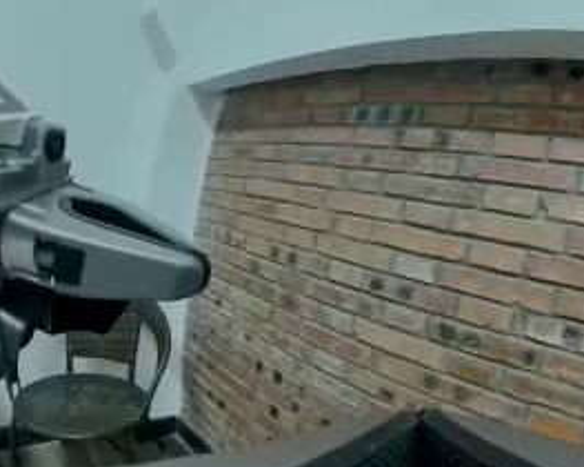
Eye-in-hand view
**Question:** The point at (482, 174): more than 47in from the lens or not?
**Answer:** No

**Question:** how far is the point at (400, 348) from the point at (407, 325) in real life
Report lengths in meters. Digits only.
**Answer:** 0.055

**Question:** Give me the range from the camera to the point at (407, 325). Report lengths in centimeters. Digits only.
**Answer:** 68.8

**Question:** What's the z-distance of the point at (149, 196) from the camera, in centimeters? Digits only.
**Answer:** 131.1

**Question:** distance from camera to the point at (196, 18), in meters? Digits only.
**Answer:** 1.158

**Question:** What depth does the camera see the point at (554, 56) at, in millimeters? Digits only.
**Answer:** 456

